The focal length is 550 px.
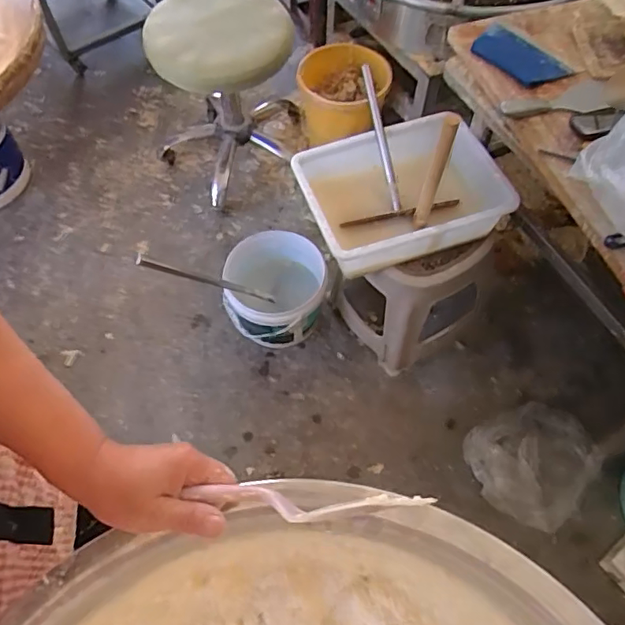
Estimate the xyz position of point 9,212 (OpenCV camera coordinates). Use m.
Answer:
(-0.858, -0.283, 1.551)

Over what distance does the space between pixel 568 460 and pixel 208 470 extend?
3.076 ft

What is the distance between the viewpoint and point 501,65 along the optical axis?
911 millimetres

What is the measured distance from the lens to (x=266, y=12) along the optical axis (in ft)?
3.882

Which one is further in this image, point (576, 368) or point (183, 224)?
point (183, 224)

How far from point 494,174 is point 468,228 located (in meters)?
0.116

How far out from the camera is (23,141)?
1.701m

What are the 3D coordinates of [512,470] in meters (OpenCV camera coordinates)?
(0.394, 0.310, 1.085)

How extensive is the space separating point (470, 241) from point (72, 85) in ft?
5.076

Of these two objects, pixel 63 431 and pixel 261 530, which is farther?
pixel 261 530

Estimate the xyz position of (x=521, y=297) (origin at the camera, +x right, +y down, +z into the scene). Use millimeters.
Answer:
(510, -37, 1333)

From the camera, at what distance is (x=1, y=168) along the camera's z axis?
4.979 feet

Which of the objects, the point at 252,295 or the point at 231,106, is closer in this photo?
the point at 252,295

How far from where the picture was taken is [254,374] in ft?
4.232

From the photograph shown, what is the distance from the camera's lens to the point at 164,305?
1.392 meters

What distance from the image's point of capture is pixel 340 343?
4.258ft

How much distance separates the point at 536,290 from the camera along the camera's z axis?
1317 millimetres

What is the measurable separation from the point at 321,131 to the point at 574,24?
0.781 m

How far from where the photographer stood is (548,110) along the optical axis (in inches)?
34.06

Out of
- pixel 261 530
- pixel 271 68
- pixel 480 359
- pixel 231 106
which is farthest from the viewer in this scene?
pixel 231 106

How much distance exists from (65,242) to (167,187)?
31.6 centimetres

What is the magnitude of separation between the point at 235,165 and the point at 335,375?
2.375 feet

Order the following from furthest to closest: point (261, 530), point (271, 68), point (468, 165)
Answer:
point (271, 68)
point (468, 165)
point (261, 530)
